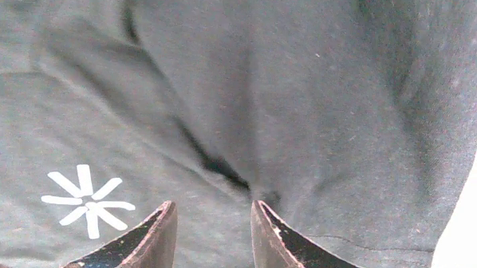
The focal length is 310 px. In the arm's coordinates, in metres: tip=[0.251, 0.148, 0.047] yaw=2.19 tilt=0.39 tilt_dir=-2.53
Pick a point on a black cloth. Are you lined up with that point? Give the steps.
Black cloth: at (313, 93)
Where the gripper would land: (214, 175)
Gap right in the image ≈ 0.046 m
Gap up in the image ≈ 0.049 m
Image right, in the arm's axes = (cos(yaw), sin(yaw)) = (cos(2.19), sin(2.19)) = (-0.580, 0.814)
Image up, in the arm's axes = (-sin(yaw), cos(yaw)) = (-0.814, -0.580)
Move = gap right · image right + gap up · image up = 0.046 · (-0.580, 0.814) + 0.049 · (-0.814, -0.580) = (-0.067, 0.009) m
New position = tip + move = (0.251, 0.148) + (-0.067, 0.009) = (0.184, 0.157) m
Distance to move = √((-0.067)² + 0.009²) = 0.068 m
Lined up (within 0.02 m)? 0.068 ≥ 0.02, so no
